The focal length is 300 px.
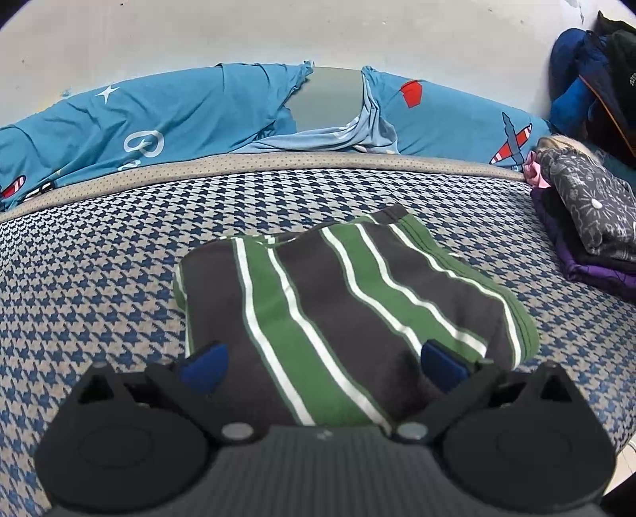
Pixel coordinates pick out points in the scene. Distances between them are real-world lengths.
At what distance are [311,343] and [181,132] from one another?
40.9cm

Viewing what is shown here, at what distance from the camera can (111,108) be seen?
0.33 metres

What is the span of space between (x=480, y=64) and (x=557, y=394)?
76.9 centimetres

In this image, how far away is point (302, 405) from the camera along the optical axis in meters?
0.14

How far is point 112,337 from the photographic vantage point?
7.53 inches

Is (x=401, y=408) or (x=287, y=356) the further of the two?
(x=287, y=356)

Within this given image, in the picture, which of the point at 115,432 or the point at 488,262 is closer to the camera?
the point at 115,432

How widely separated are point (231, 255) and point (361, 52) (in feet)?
1.68

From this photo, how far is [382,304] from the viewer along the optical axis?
20.1 centimetres

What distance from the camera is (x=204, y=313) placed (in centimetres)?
16.8

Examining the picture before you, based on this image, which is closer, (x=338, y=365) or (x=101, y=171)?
(x=338, y=365)

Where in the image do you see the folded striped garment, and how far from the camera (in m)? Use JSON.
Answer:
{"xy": [341, 302], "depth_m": 0.203}

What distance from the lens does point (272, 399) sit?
5.56 inches

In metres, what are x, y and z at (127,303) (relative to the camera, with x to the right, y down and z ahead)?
(-0.177, 0.026, 0.221)

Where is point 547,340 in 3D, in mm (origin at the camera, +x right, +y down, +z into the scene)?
(207, 62, 213)

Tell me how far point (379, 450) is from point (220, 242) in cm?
18.5

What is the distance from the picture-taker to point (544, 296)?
0.863 ft

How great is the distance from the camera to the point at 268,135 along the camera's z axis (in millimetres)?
436
